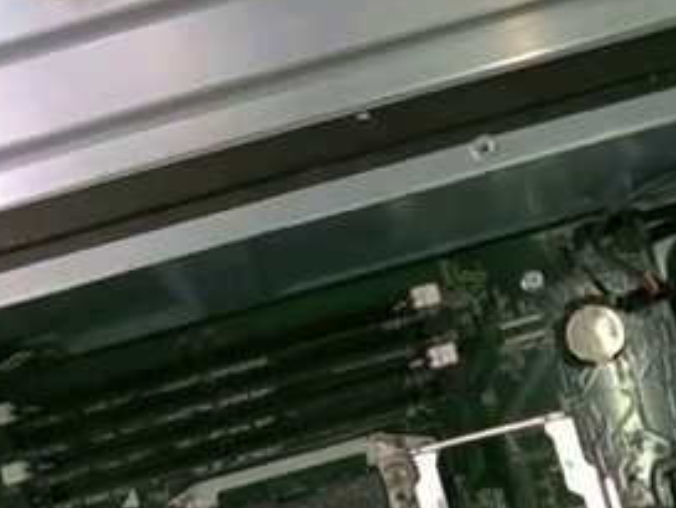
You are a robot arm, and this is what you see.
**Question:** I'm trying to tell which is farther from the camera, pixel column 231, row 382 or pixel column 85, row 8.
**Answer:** pixel column 85, row 8

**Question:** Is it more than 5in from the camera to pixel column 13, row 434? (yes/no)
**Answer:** yes

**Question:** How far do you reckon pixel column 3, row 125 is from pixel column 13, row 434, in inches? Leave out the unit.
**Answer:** 4.8

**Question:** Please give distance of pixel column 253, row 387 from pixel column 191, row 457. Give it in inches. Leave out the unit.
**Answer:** 1.3

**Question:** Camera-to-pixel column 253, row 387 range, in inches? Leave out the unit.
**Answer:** 13.2

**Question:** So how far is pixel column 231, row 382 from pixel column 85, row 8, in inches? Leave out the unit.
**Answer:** 6.2

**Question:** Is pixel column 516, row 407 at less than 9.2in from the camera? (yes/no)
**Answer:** no

